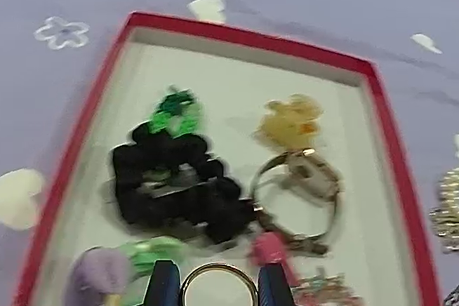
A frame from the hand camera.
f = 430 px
How wide should I open the fingers to get around the black scrunchie? Tell me briefly.
Answer:
About 2.9 inches, judging by the image.
What's the distance to the black scrunchie from the camera position? Tell me briefly.
Answer:
9.5 inches or so.
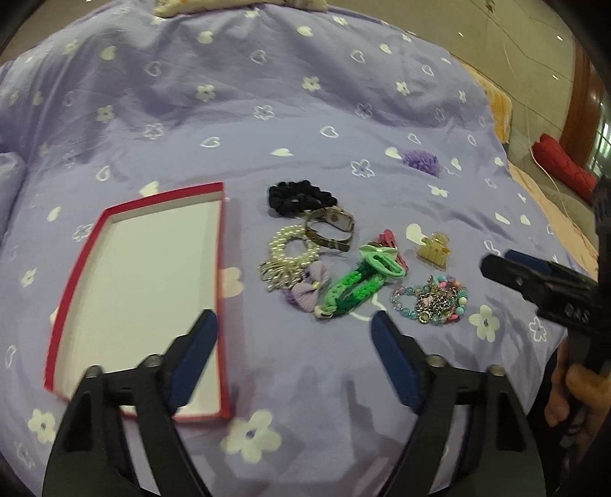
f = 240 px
What's the distance to the red-rimmed white tray from the camera position? Tell me briefly.
Answer:
9.3 inches or so.
